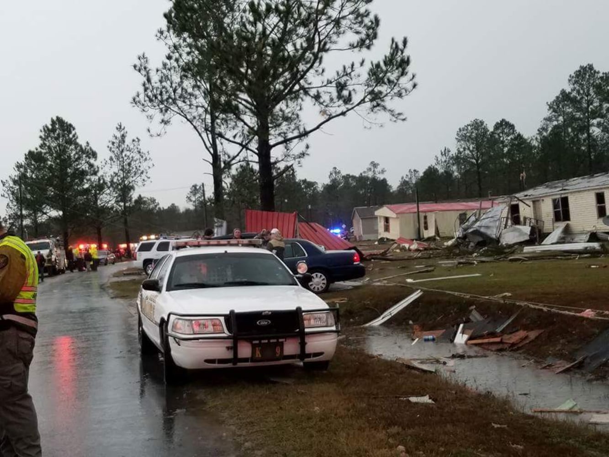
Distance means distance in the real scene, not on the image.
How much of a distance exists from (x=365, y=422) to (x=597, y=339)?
4205 millimetres

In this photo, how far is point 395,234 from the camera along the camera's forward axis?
53875 mm

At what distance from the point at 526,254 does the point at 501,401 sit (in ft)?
54.3

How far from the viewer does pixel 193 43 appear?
20.4 meters

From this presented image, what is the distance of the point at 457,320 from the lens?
10.3 meters

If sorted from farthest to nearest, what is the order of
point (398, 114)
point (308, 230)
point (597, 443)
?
point (308, 230), point (398, 114), point (597, 443)

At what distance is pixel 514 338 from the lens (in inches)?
344

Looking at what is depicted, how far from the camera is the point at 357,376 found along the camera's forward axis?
6844 mm

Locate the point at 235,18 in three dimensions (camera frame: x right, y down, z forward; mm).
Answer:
(-2125, -6481, 18703)

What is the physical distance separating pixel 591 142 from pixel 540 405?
66454 mm

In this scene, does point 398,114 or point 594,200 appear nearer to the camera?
point 398,114

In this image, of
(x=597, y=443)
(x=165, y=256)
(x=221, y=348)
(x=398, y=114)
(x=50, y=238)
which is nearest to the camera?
(x=597, y=443)

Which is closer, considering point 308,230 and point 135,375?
point 135,375

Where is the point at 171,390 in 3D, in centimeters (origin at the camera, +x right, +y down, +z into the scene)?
(-144, 176, 659)

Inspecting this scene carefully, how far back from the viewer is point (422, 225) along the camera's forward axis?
52906mm

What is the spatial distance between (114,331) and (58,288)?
15.1 metres

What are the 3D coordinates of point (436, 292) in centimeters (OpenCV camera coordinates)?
(257, 125, 1178)

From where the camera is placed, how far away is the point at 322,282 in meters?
15.3

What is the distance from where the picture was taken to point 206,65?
1884 centimetres

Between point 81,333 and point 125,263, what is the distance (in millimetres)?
44791

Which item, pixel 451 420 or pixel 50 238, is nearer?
pixel 451 420

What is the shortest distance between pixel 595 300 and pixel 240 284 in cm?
566

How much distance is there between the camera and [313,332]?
6430 millimetres
